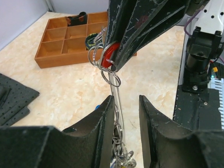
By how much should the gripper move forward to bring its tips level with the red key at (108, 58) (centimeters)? 1.2 centimeters
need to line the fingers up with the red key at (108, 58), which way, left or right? left
